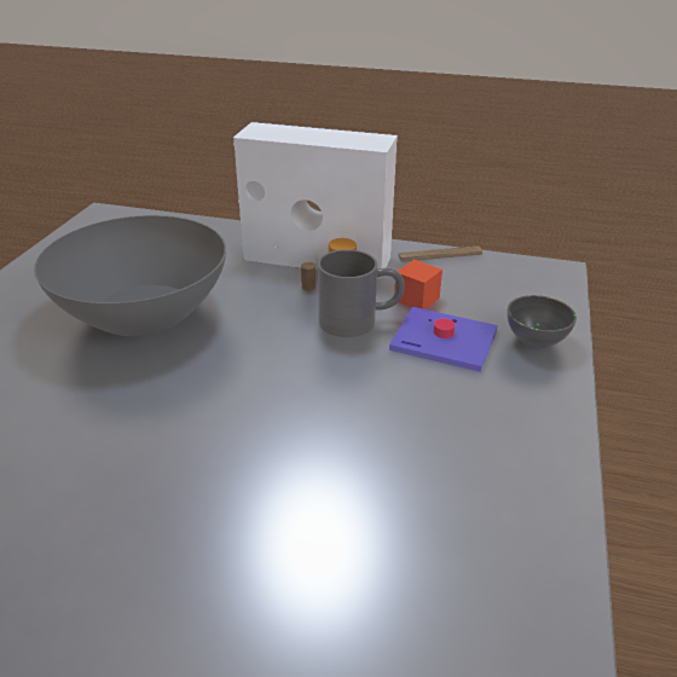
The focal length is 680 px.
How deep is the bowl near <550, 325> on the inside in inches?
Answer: ~1.4 inches.
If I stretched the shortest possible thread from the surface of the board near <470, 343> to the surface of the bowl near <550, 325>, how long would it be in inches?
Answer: ~0.7 inches.
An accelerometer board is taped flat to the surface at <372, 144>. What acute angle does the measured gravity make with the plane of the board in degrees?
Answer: ~89°.
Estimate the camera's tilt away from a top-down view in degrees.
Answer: ~55°.
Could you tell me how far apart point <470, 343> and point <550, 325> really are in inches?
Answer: ~4.4 inches.
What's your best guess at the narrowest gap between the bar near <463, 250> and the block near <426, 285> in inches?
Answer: ~3.0 inches.
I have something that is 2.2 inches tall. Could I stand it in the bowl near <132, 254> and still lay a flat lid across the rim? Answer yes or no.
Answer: Yes.
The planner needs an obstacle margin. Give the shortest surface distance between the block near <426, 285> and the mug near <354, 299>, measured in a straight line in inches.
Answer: ~1.1 inches.
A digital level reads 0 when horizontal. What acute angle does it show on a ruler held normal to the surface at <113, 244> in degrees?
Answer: ~30°.
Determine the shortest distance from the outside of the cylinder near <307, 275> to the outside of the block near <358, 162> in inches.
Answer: ~1.5 inches.
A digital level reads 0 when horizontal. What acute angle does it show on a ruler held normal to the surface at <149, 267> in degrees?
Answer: ~43°.
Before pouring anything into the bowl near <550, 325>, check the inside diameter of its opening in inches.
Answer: ~3.0 inches.
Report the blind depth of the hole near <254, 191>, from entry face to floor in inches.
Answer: ~0.4 inches.
